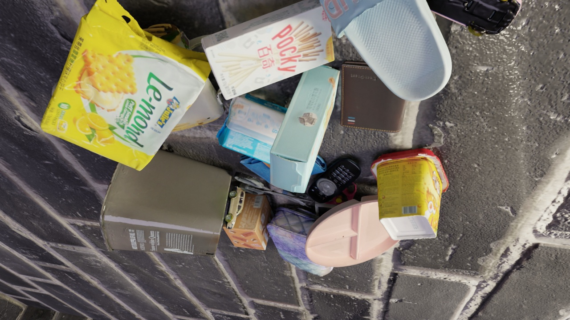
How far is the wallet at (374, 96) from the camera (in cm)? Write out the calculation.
Edge pixels: (364, 62), (364, 129)
Actual size parallel to the image plane ≈ 9.8 cm
Size in pixels = 129 − 62 = 67 px
Focal length ≈ 410 px
Depth = focal length × actual size / size in pixels = 410 × 9.8 / 67 = 60.0 cm
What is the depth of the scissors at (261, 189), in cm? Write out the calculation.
Edge pixels: (234, 177), (310, 207)
Actual size parallel to the image plane ≈ 17.0 cm
Size in pixels = √((310 − 234)² + (207 − 177)²) = 82 px
Depth = focal length × actual size / size in pixels = 410 × 17.0 / 82 = 85.0 cm
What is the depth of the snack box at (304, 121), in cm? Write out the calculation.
Edge pixels: (323, 65), (282, 189)
Actual size parallel to the image plane ≈ 17.9 cm
Size in pixels = √((323 − 282)² + (189 − 65)²) = 131 px
Depth = focal length × actual size / size in pixels = 410 × 17.9 / 131 = 56.0 cm
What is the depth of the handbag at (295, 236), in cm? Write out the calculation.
Edge pixels: (286, 207), (308, 272)
Actual size parallel to the image plane ≈ 15.8 cm
Size in pixels = √((308 − 286)² + (272 − 207)²) = 69 px
Depth = focal length × actual size / size in pixels = 410 × 15.8 / 69 = 93.9 cm
